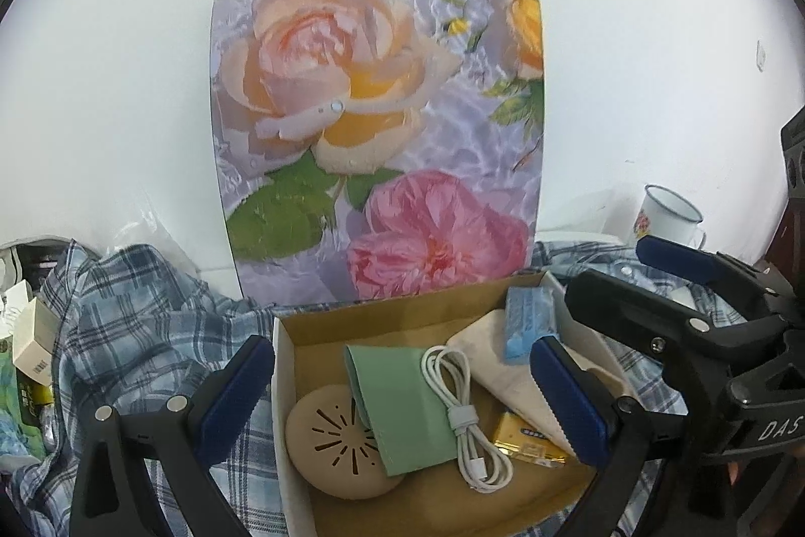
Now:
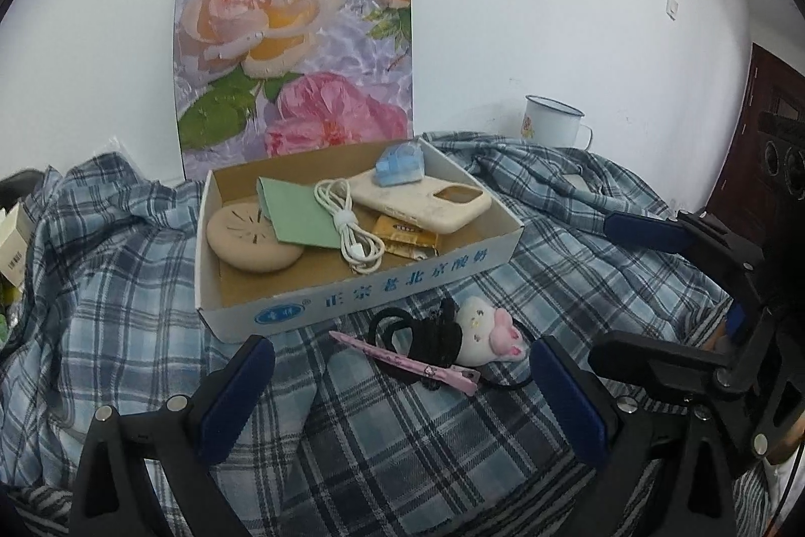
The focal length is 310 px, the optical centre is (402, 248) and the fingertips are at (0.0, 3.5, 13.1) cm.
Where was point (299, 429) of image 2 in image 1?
out of view
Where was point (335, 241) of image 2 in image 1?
[450, 448]
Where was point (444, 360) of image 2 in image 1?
out of view
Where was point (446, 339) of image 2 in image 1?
out of view
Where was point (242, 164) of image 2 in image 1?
[320, 306]
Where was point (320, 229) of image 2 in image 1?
[432, 439]
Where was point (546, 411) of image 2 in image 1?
out of view
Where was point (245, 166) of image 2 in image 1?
[324, 312]
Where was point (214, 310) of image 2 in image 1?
out of view
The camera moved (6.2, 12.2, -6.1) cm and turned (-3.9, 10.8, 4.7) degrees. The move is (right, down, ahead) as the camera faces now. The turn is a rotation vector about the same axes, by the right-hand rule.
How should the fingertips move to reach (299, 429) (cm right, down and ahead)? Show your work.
In image 1: out of view, so can't triangulate
Depth ≈ 12.9 cm
Right of the camera ≈ -5.1 cm
Down from the camera ≈ 9.0 cm
From the fingertips = (right, down, depth) - fingertips = (-5.1, 9.0, 12.9) - (0.0, 3.5, 13.1) = (-5.1, 5.5, -0.2) cm
Is that point where the fingertips would close? no
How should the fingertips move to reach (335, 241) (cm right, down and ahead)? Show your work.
In image 1: (450, 448)
Lens distortion: too large to triangulate
Depth ≈ 24.1 cm
Right of the camera = (x - centre x) · depth / focal length = (335 - 402) · 24.1 / 310 = -5.2 cm
Down from the camera = (y - centre y) · depth / focal length = (241 - 248) · 24.1 / 310 = -0.5 cm
From the fingertips = (right, down, depth) - fingertips = (-5.2, -0.5, 24.1) - (0.0, 3.5, 13.1) = (-5.2, -4.0, 11.0) cm
Is that point where the fingertips would close? no
